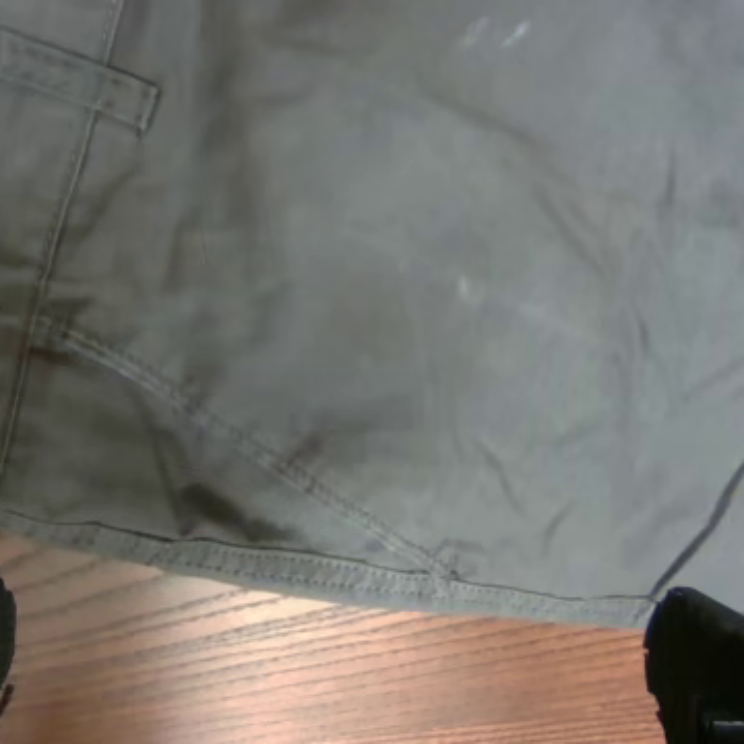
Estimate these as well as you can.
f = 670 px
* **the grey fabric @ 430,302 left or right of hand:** Right.
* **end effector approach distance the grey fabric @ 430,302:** 127 mm.
